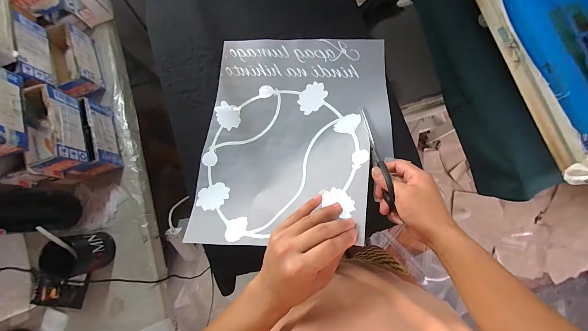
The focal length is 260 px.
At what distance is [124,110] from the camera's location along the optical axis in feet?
2.176

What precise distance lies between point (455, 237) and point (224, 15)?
1.777 ft

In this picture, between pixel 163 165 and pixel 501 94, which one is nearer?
pixel 501 94

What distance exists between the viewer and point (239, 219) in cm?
41.0

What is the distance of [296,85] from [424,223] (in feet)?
1.020

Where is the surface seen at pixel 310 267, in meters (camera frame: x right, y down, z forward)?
(0.016, 0.105, 0.264)

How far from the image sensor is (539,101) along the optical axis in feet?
1.136

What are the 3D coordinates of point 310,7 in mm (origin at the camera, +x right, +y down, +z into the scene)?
(34, -314, 515)

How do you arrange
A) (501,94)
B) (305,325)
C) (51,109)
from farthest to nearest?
(51,109), (501,94), (305,325)

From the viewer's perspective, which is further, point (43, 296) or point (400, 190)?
point (43, 296)

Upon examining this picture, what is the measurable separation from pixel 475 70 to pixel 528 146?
159 millimetres

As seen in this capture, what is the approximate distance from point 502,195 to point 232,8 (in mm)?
625

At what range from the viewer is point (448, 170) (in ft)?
4.234

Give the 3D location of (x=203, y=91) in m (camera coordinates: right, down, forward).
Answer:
(-0.171, -0.139, 0.485)

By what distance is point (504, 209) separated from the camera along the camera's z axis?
4.035 ft

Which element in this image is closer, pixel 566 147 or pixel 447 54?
pixel 566 147

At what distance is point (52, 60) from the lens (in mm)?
617

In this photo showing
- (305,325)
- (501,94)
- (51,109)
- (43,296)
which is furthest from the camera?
(43,296)

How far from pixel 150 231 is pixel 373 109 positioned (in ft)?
1.831

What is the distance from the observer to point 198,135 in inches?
18.52

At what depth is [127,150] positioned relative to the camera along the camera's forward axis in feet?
2.085

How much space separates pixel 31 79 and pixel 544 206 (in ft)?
6.193

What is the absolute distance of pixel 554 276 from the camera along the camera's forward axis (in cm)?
121.3
